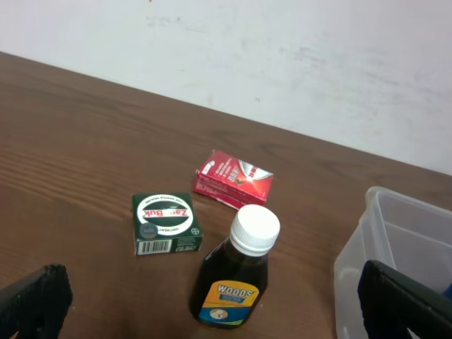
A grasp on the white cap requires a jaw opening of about three centimetres.
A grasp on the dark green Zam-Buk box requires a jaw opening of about six centimetres.
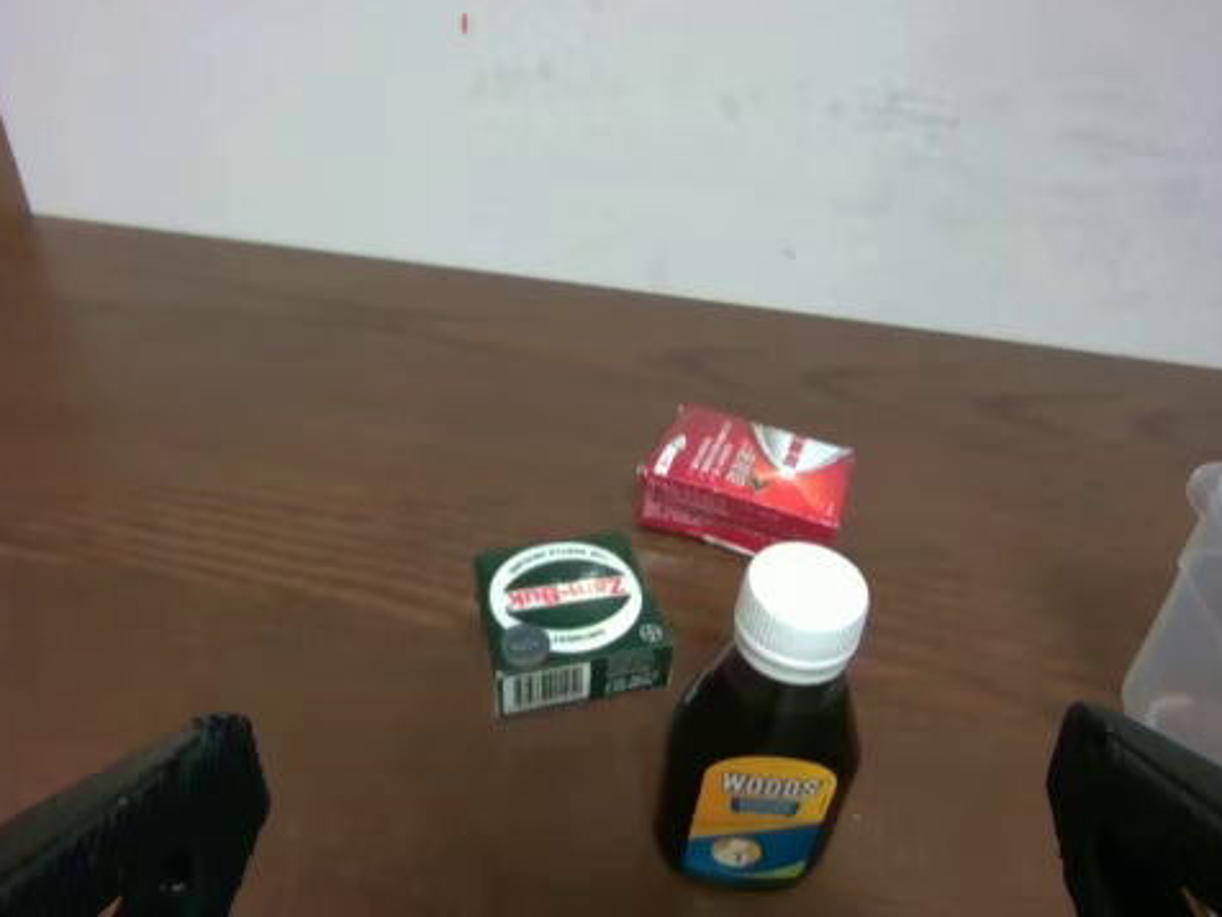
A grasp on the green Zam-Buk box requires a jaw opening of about six centimetres.
